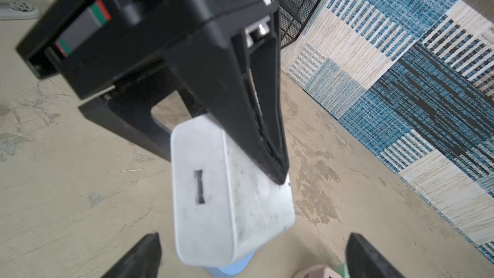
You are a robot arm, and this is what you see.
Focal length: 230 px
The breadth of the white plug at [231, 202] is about 6.1 cm.
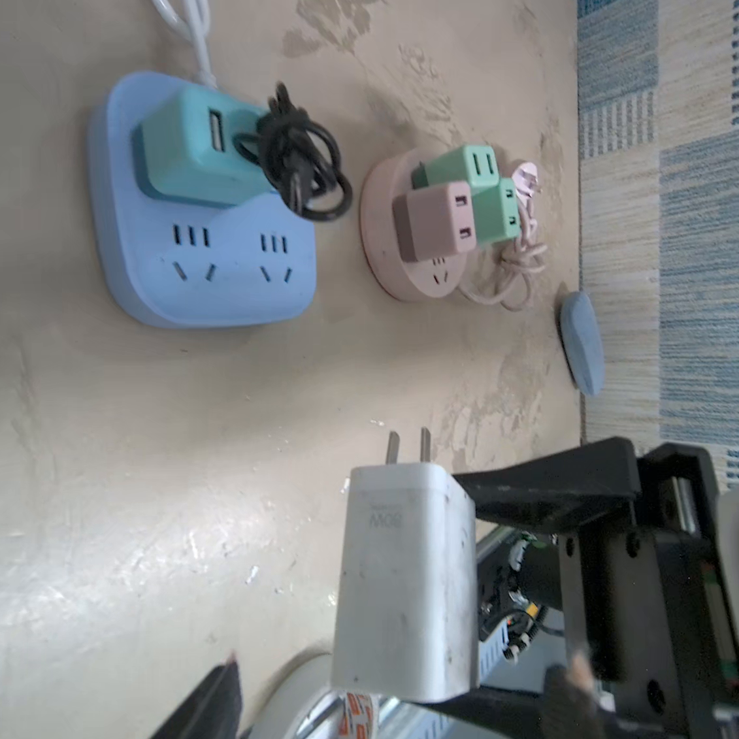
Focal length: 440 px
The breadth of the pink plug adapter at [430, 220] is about 5.6 cm.
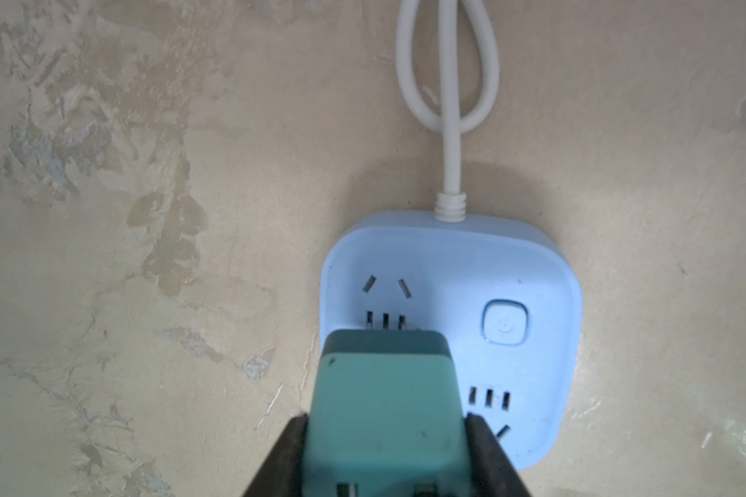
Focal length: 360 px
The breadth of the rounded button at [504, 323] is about 1.6 cm.
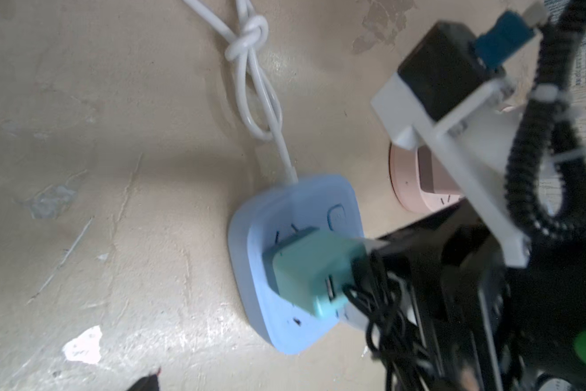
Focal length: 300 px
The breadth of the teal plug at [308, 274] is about 4.7 cm.
